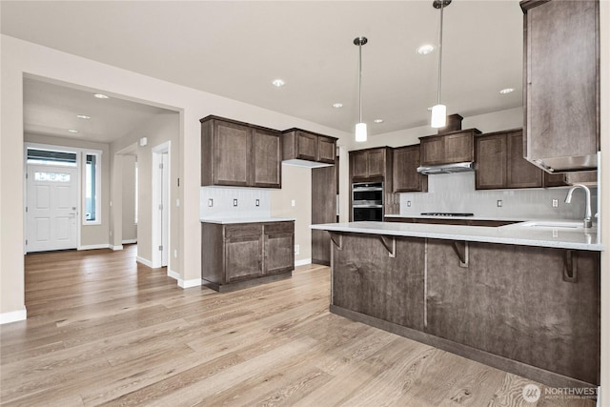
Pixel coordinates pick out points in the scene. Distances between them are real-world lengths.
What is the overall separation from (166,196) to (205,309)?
9.13 ft

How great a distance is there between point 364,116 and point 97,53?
3847mm

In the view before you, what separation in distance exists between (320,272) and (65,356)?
3483 mm

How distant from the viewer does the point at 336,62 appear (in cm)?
335

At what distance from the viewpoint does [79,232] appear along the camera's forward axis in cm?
749

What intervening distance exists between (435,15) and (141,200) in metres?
5.51

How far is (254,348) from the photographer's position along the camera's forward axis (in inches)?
93.8

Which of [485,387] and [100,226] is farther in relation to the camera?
[100,226]

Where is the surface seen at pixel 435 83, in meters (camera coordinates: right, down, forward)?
(1.65, -1.53, 3.89)

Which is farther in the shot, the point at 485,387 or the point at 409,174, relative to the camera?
the point at 409,174

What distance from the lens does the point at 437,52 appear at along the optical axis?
3.11 m

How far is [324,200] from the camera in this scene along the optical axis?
581 centimetres

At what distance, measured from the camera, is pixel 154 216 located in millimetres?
5316

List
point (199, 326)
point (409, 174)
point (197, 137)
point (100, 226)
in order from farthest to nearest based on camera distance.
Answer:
point (100, 226)
point (409, 174)
point (197, 137)
point (199, 326)

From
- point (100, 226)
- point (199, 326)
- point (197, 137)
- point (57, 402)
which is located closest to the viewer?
point (57, 402)

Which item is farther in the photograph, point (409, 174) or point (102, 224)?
point (102, 224)

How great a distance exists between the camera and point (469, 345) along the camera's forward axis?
87.4 inches

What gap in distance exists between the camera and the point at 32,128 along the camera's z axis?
6.29m

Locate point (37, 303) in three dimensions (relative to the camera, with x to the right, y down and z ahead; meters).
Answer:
(-2.97, 1.11, 3.41)

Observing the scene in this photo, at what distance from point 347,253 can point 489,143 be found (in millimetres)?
3381

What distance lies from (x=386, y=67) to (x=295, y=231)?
3092mm

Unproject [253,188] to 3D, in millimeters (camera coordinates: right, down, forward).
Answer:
(-775, -228, 4570)

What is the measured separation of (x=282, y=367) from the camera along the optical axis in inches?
82.8
